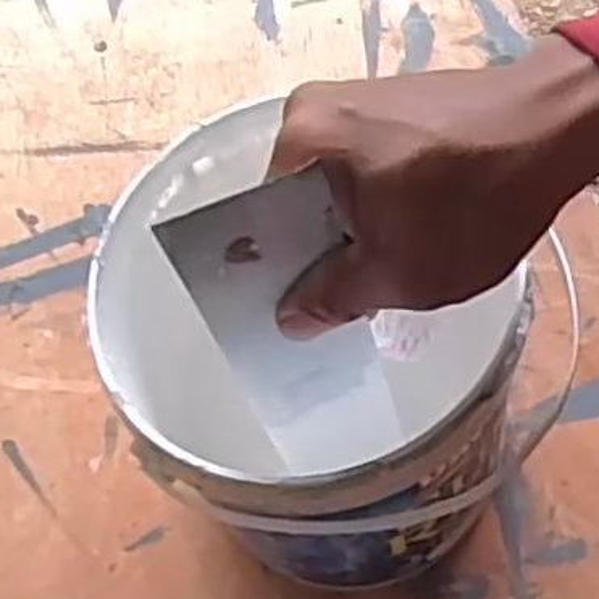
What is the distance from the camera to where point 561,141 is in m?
0.290

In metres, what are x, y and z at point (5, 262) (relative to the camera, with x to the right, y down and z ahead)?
(-0.182, -0.026, 0.644)

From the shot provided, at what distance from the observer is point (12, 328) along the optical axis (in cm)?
62.4

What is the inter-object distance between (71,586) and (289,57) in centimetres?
36.4

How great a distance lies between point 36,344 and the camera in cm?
61.7

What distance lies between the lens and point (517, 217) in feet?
0.983

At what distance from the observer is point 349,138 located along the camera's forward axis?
11.68 inches

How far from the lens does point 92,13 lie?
72.9cm

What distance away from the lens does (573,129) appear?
0.947 ft

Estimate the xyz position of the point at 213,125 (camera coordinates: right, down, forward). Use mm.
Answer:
(-36, -75, 423)

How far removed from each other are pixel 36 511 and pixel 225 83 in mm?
303

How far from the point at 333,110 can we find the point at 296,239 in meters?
0.046

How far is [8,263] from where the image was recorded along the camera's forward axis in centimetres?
64.3

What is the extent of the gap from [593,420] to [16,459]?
1.065 ft

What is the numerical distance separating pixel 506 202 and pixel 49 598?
1.211 feet

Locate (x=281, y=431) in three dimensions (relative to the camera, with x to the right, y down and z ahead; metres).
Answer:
(-0.006, 0.054, 0.426)

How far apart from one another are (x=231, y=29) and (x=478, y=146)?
455mm

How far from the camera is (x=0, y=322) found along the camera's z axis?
62.8 centimetres
